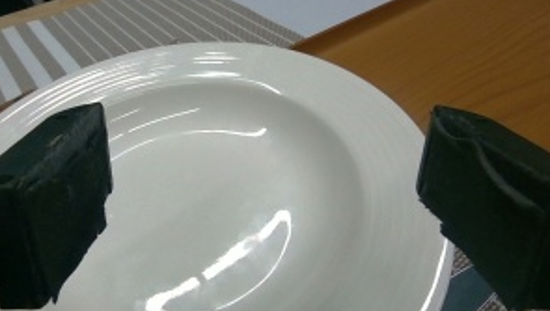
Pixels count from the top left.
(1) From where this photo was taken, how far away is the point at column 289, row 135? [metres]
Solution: 0.204 m
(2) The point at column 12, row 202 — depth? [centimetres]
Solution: 6.4 cm
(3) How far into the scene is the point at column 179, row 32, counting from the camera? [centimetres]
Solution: 32.7 cm
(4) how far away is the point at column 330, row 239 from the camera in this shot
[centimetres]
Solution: 16.4 cm
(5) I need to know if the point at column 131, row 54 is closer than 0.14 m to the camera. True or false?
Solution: false
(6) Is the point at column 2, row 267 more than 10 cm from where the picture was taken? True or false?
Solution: false
